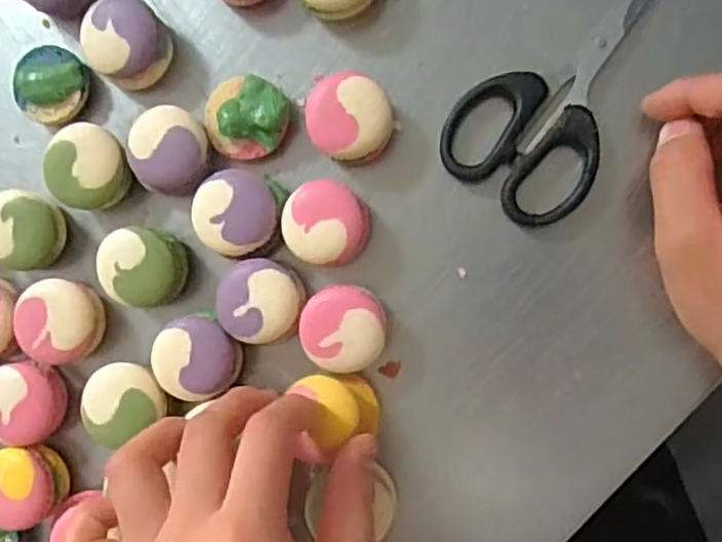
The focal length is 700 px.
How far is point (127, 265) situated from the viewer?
12.17 inches

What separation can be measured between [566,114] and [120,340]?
0.231 metres

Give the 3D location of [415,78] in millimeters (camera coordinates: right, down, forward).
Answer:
(25, -86, 313)

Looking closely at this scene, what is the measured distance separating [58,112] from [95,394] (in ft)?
0.432

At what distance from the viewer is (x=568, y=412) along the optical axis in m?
0.305

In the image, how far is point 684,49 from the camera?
0.295 meters

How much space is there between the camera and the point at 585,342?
0.996 ft

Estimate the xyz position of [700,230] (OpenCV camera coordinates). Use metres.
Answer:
(0.122, -0.015, 0.251)

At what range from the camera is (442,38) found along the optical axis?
311mm

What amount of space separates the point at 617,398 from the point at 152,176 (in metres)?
0.225

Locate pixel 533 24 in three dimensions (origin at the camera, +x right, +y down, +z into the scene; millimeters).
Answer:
(75, -106, 302)

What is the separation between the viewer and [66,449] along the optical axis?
0.343m

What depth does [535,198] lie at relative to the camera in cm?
30.4

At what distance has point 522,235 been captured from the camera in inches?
12.07

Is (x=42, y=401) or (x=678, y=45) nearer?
(x=678, y=45)

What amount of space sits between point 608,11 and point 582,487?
0.203 meters

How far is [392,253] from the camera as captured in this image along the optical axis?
0.318m

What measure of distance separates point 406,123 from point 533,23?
69mm

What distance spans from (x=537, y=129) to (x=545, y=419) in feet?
0.412
